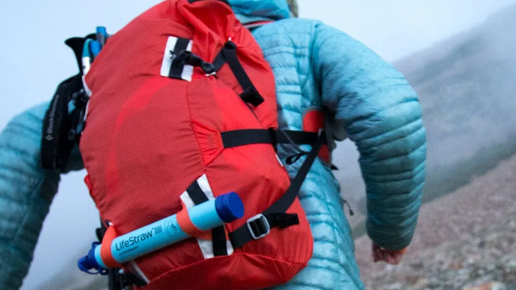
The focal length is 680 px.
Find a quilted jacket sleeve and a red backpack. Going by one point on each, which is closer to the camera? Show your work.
Quilted jacket sleeve: pixel (376, 130), depth: about 105.4 cm
Red backpack: pixel (195, 153), depth: about 89.2 cm
Depths: 89.2 < 105.4
Closer to the camera: red backpack
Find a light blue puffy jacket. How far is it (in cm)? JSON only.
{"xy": [298, 91], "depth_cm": 105.6}
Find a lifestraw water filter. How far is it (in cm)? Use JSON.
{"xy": [162, 233], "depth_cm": 88.2}
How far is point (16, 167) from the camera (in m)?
1.25
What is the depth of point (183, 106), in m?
0.91
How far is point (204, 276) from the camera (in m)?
0.90
